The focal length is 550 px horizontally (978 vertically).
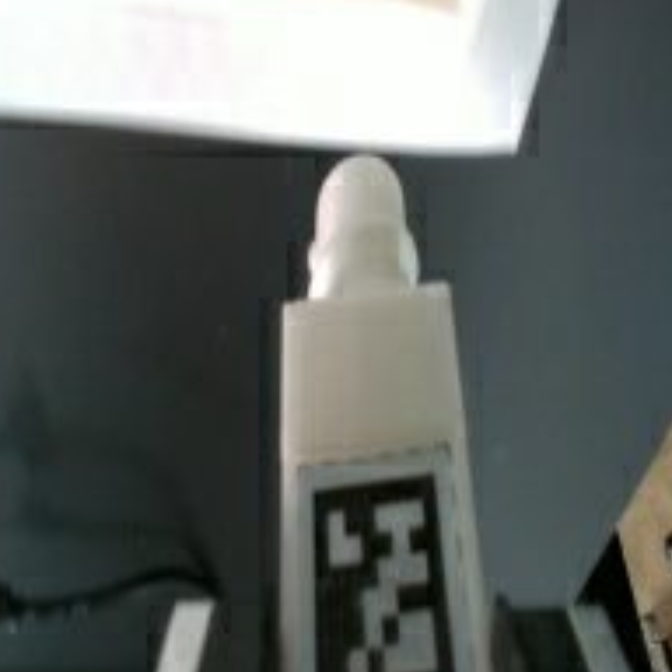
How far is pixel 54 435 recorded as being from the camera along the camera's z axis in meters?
0.266

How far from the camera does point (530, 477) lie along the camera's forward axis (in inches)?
12.40

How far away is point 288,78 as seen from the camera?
15.8 centimetres

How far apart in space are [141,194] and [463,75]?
12.0 centimetres

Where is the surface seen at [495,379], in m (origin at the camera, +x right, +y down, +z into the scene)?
(0.079, 0.012, 0.272)

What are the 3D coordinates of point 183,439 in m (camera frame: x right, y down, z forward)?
(-0.075, 0.029, 0.275)

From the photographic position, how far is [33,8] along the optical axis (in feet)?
0.474

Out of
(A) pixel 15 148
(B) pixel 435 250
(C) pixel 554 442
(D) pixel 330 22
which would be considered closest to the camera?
(D) pixel 330 22

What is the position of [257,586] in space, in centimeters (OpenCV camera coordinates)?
(-4.9, 8.8, 34.7)

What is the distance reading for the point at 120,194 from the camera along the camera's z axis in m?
0.208

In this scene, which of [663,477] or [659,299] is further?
[663,477]

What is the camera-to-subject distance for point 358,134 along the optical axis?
0.169m

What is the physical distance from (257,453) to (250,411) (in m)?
0.021

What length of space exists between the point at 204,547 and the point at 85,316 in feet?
0.387

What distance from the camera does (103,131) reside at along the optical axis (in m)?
0.196

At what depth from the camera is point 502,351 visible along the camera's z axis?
0.263 metres

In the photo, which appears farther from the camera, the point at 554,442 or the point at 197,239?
the point at 554,442

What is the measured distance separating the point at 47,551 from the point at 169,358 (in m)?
0.120

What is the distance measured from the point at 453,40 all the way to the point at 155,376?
0.526ft

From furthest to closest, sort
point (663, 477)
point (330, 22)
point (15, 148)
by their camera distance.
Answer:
point (663, 477) → point (15, 148) → point (330, 22)

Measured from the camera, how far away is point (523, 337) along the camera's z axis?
10.26 inches

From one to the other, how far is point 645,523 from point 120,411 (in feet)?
6.759

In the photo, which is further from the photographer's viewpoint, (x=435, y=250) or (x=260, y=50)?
(x=435, y=250)
